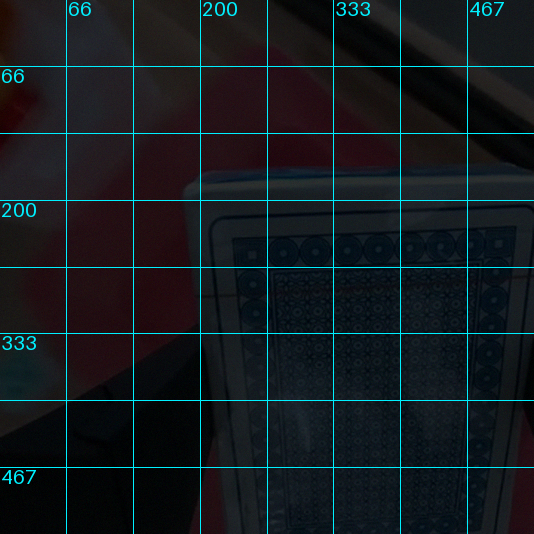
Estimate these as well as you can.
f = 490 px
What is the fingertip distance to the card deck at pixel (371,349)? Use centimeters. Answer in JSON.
{"estimate_cm": 2}
